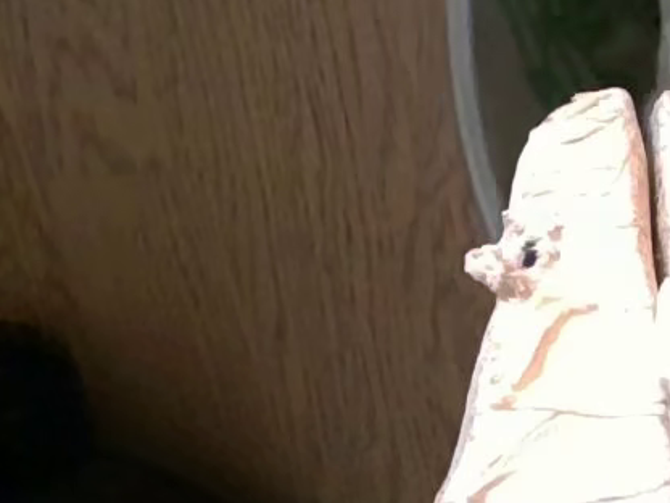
Let me know the depth of the spot at pixel (390, 474). Use millimeters. Tell me briefly.
=> Estimated at 628 mm.
Need depth of the spot at pixel (384, 29) from the camera. Use millimeters. Tell me briefly.
=> 526 mm or so.
Tell me the distance between the camera and the spot at pixel (123, 195). Use millimeters. Tell me briefly.
=> 650 mm, roughly.
1000 mm — is the spot at pixel (197, 345) closer than that to the camera?
=> yes
Give the 3D distance separating the spot at pixel (390, 474) and the spot at pixel (416, 474). Use millimeters. Tell me briefly.
=> approx 15 mm
